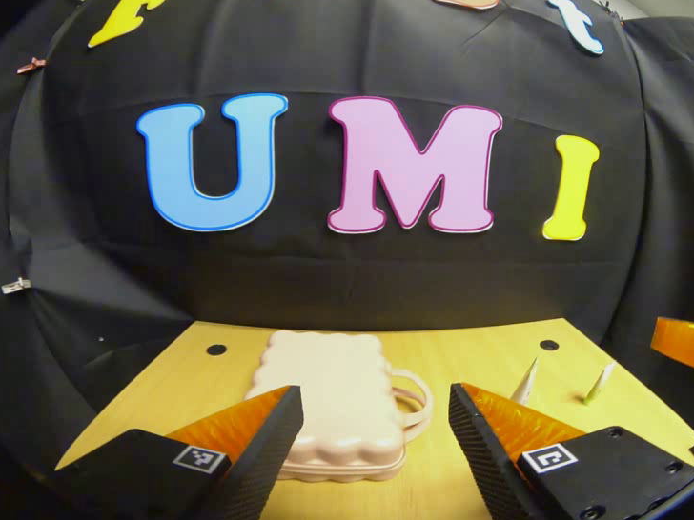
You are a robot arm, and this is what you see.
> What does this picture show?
A two-fingered gripper with orange pads faces a pale pink, scallop-edged case on a yellow wooden table, with the colourful letters U, M and I on a black cloth behind it.
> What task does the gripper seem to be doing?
It seems to be reaching for the pale pink case with a handle on the table.
> For this image, determine the depth of the spot at pixel x=502, y=390. Answer in a sentence.
I'd say 53.2 centimeters.
> How do the spot at pixel x=222, y=196 and the spot at pixel x=586, y=257 compare, which is closer to the camera? Tell me briefly.
Should be the spot at pixel x=222, y=196.
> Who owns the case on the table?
Can't tell from the photo.
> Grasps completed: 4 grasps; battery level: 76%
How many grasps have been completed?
4 grasps
> Which is nearer to us in this shot, the spot at pixel x=318, y=313 or the spot at pixel x=332, y=146? Answer in a sentence.
The spot at pixel x=332, y=146 is nearer.
> Depth estimate for the small pink suitcase at x=336, y=405, please. Tell me briefly.
38.1 centimeters or so.
